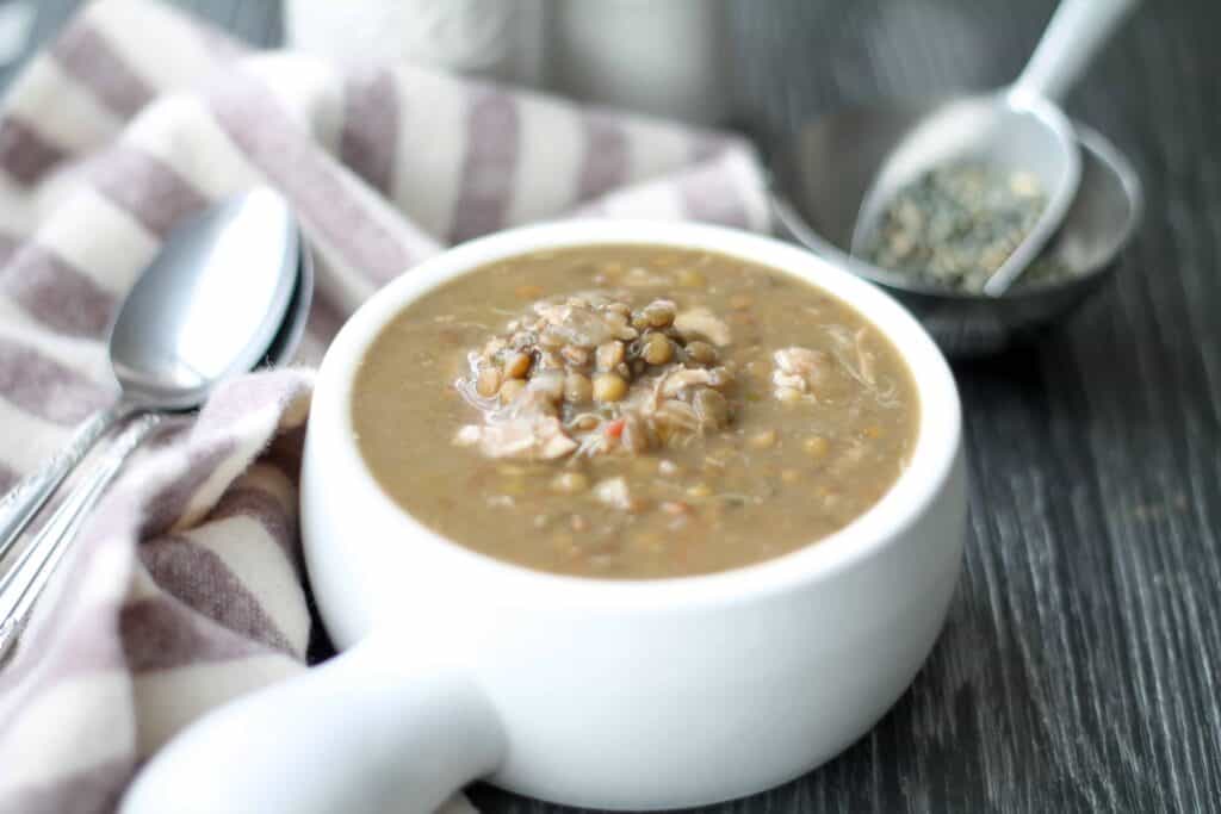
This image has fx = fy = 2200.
**Question:** Let me know the length of the shredded chicken piece seen at x=519, y=439.
**Answer:** 0.9 inches

**Question:** Camera-to-shredded chicken piece seen at x=519, y=439 range?
**Answer:** 16.0 inches

